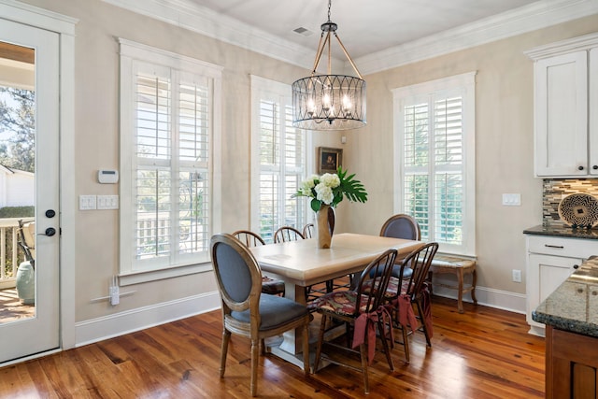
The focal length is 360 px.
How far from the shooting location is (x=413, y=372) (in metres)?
2.52

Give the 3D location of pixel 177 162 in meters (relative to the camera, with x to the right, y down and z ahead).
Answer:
(-1.19, -0.37, 3.56)

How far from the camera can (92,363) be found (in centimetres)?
268

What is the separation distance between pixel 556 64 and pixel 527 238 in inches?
61.0

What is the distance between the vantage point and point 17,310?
270 centimetres

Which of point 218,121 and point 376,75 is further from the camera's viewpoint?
point 376,75

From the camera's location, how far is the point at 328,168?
518 cm

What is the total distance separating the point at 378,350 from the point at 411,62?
3.49m

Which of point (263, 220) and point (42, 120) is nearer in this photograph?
point (42, 120)

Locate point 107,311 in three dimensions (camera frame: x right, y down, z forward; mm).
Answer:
(-1653, 970, 3148)

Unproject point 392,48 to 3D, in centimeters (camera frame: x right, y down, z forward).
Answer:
(120, -193, 465)

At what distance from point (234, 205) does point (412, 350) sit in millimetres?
2304

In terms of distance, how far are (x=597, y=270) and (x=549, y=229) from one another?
74.6 inches

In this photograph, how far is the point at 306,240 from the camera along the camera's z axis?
3535mm

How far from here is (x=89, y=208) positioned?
9.96 feet

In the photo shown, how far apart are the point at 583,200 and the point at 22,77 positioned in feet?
15.7

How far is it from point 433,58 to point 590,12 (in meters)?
1.49

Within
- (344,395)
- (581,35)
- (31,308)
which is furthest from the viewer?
(581,35)

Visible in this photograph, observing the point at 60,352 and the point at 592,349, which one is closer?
the point at 592,349

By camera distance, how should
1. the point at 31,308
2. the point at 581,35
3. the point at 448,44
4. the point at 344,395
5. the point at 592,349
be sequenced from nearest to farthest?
the point at 592,349 → the point at 344,395 → the point at 31,308 → the point at 581,35 → the point at 448,44

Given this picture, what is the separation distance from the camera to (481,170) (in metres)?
4.04

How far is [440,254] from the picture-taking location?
4.30 metres

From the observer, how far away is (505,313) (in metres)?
3.74
